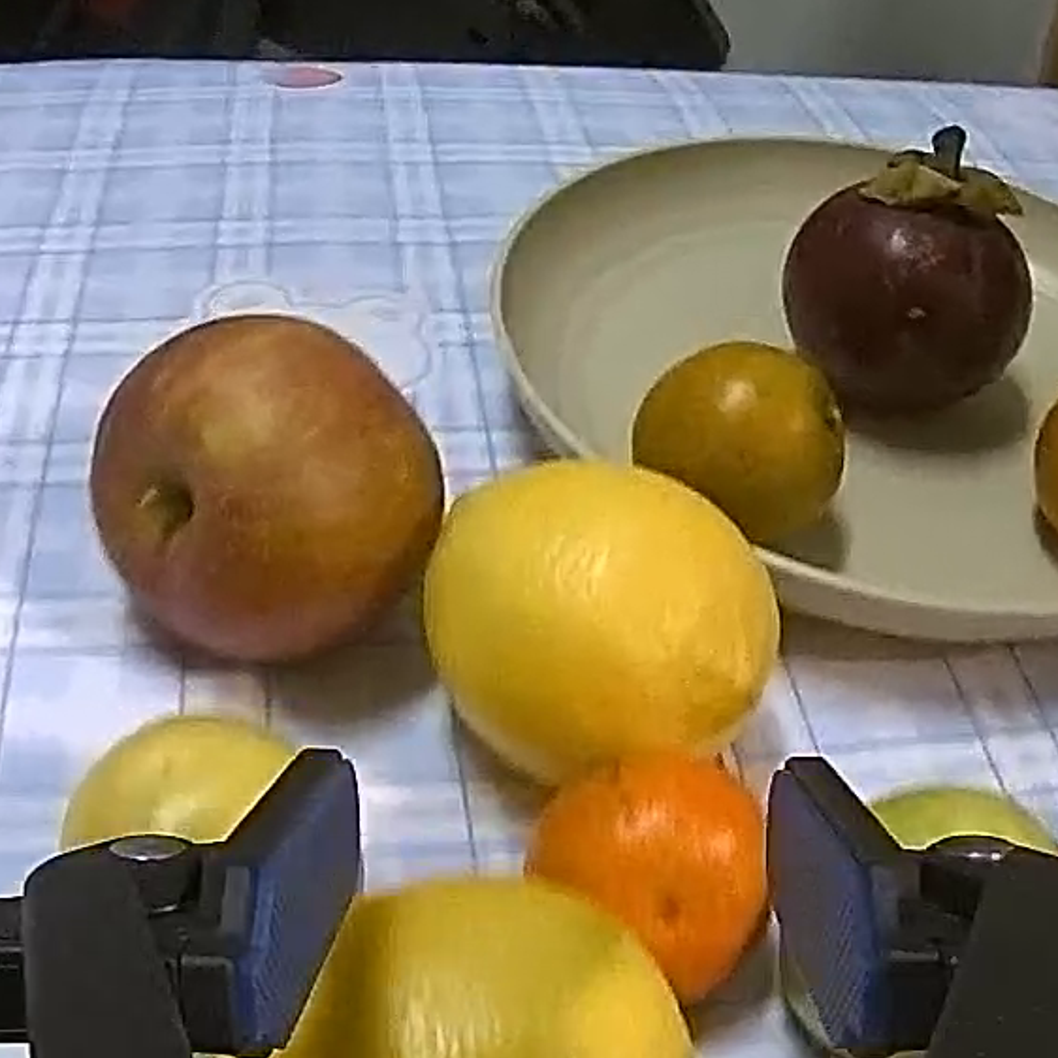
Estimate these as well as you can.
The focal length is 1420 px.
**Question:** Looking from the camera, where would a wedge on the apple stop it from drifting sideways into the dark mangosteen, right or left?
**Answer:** right

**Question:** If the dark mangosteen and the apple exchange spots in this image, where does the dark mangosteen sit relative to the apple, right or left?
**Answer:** left

